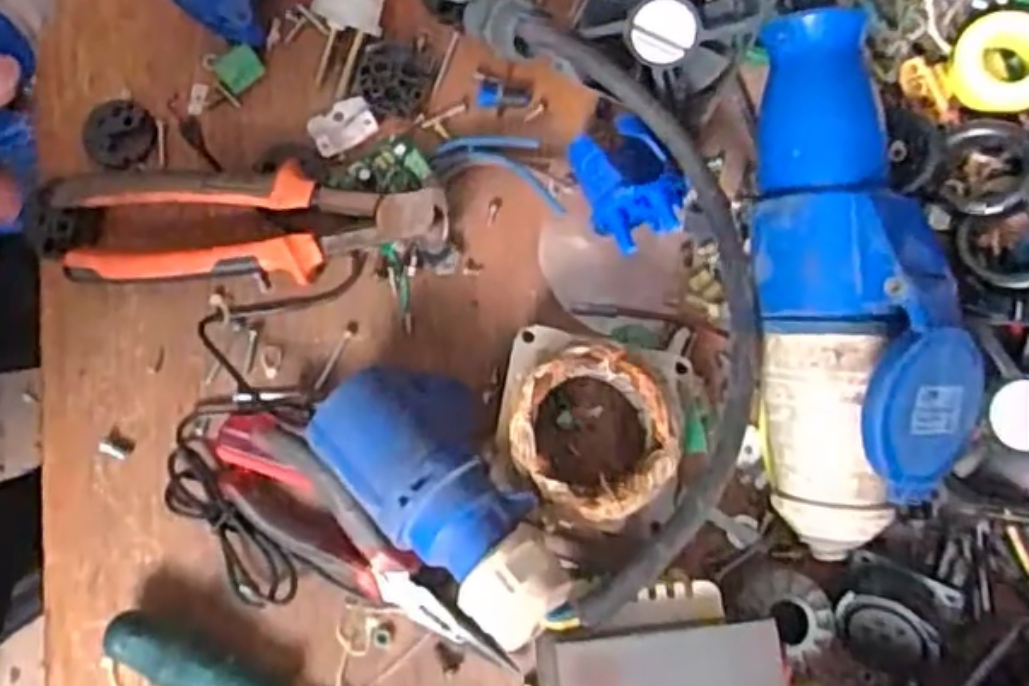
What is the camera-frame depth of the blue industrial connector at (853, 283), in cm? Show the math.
Edge pixels: (843, 7), (877, 537)
Actual size across the view ≈ 22.3 cm
Size in the image = √((877 - 843)² + (537 - 7)²) = 531 px
Focal length ≈ 950 px
Distance = focal length × actual size / size in the image = 950 × 22.3 / 531 = 39.9 cm
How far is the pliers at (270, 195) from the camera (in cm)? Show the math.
Edge pixels: (46, 223), (451, 223)
Actual size across the view ≈ 19.8 cm
Size in the image = 451 - 46 = 405 px
Distance = focal length × actual size / size in the image = 950 × 19.8 / 405 = 46.4 cm
